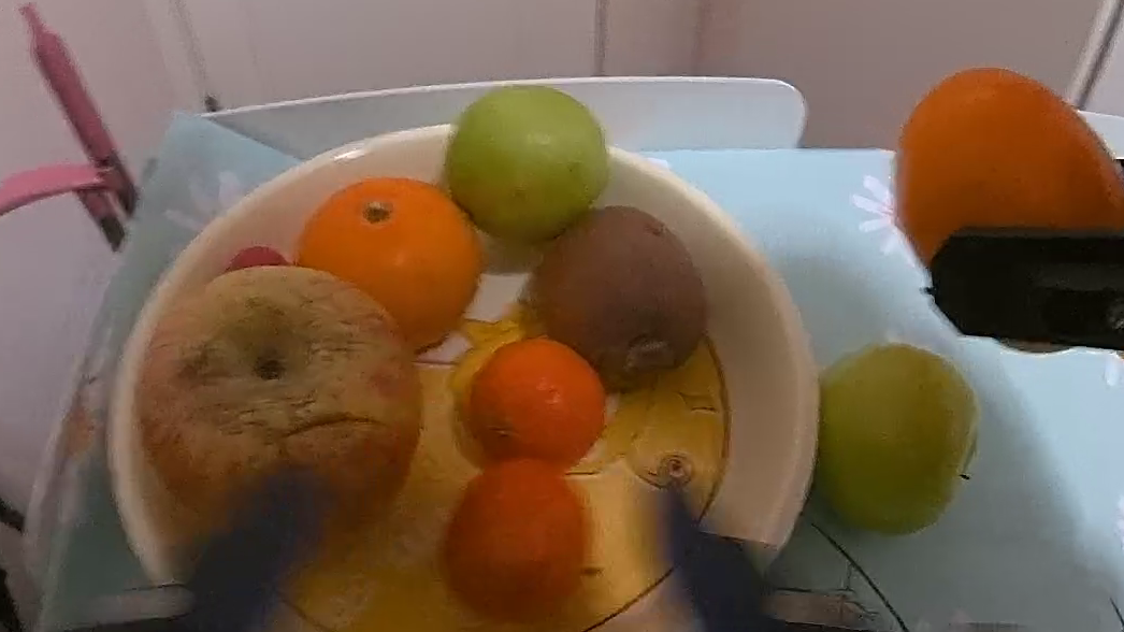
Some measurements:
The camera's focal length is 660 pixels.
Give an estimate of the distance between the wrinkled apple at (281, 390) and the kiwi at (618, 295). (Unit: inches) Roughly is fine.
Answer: about 4 inches
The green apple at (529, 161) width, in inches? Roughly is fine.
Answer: about 2 inches
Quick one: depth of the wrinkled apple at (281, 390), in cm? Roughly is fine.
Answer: about 13 centimetres
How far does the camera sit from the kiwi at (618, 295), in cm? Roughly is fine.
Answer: about 18 centimetres
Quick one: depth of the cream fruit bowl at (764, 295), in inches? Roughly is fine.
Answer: about 7 inches
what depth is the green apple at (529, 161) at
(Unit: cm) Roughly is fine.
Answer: about 19 centimetres
